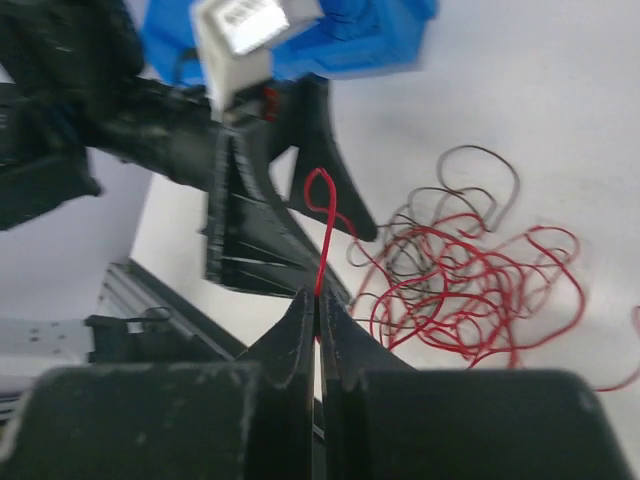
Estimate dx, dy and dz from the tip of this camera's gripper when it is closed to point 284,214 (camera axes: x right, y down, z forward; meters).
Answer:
(-0.018, -0.034, 0.057)

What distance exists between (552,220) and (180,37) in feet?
2.068

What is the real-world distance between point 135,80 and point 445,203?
269 mm

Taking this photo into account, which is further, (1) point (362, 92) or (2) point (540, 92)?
(1) point (362, 92)

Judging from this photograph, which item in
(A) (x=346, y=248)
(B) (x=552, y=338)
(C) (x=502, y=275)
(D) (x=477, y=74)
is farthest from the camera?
(A) (x=346, y=248)

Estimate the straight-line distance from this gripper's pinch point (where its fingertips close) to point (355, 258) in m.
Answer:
0.271

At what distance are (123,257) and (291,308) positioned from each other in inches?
32.56

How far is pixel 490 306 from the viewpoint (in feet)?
1.058

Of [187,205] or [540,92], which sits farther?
[187,205]

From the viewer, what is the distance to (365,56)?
401 mm

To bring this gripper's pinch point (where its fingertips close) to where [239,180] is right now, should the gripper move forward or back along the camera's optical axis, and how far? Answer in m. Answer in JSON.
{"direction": "forward", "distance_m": 0.049}

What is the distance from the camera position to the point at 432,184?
374mm

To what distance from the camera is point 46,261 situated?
0.726 m

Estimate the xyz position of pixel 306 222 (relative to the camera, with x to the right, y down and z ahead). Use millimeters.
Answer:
(-17, -27, 465)

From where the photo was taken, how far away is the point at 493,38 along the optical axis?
358 mm

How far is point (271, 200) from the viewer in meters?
0.199

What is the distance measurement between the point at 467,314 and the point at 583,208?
12.1 cm

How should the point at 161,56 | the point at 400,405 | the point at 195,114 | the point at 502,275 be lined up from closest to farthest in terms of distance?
the point at 400,405 → the point at 195,114 → the point at 502,275 → the point at 161,56

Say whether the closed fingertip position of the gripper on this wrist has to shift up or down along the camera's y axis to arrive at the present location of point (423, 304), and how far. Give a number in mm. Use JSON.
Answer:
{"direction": "down", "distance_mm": 37}

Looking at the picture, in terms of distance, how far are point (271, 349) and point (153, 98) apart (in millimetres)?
201

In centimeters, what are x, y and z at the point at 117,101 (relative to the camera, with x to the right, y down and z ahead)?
(-11.8, -8.3, 22.3)

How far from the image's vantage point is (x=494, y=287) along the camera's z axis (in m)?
0.323

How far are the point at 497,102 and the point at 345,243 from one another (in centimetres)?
19.9

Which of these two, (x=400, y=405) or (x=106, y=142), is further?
(x=106, y=142)

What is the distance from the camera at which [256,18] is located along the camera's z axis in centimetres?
17.5

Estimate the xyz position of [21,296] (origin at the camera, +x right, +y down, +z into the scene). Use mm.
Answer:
(-552, 95, 711)

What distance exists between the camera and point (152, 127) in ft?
0.733
